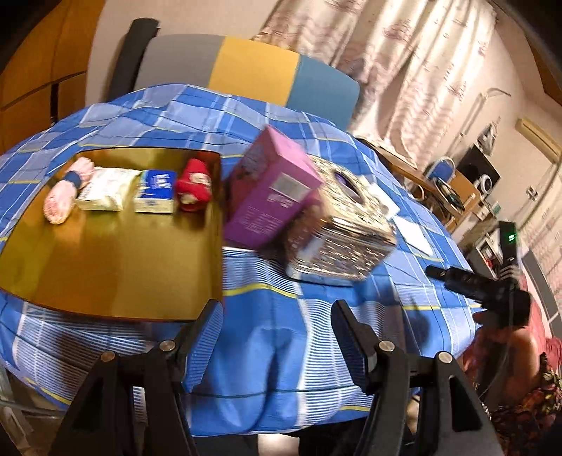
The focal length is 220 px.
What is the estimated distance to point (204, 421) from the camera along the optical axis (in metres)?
0.13

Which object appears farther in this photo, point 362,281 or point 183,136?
point 183,136

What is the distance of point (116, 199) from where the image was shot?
21.6cm

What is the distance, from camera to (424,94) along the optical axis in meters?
0.94

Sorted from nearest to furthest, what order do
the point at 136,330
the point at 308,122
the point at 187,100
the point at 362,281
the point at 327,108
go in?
the point at 136,330 < the point at 362,281 < the point at 187,100 < the point at 308,122 < the point at 327,108

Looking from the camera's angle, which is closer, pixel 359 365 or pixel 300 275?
pixel 359 365

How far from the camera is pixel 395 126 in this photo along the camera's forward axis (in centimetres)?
114.6

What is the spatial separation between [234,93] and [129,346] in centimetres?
102.4

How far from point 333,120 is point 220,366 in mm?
1168

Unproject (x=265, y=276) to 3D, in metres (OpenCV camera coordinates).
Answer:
(-0.012, 0.034, 0.236)

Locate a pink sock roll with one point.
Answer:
[63,196]

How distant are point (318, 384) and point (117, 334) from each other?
197 mm

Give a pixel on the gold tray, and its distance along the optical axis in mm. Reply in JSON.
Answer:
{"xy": [116, 267], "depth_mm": 191}

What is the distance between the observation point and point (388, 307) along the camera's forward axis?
27.5 cm

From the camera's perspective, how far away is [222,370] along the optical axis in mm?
165

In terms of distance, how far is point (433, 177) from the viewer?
1579 mm

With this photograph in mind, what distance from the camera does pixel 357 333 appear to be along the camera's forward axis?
0.08m

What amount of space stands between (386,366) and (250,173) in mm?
210

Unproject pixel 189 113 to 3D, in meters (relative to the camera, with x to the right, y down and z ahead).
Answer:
(-0.262, -0.400, 0.528)
